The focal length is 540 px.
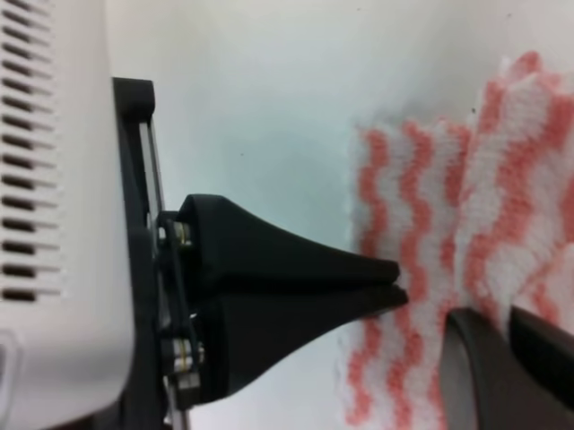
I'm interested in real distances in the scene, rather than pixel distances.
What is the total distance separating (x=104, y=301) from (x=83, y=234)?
0.010m

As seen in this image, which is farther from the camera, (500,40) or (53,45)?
(500,40)

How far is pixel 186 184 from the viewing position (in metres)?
0.253

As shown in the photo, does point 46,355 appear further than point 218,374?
No

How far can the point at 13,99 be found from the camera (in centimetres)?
8.2

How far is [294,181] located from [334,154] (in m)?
0.021

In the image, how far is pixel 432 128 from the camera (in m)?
0.195

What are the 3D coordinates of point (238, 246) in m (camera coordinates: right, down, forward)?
(-0.011, 0.005, 0.154)

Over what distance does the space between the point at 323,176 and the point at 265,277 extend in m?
0.077

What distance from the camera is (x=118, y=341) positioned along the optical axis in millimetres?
79

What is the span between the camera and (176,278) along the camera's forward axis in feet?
0.491

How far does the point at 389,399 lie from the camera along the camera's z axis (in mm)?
198

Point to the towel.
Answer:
[502,198]

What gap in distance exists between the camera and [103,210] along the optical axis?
8.5cm

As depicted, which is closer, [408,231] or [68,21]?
[68,21]

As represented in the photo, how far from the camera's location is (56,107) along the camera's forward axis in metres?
0.086

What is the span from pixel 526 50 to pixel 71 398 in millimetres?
174

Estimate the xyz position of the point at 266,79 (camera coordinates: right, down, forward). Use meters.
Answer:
(-0.005, -0.065, 0.235)
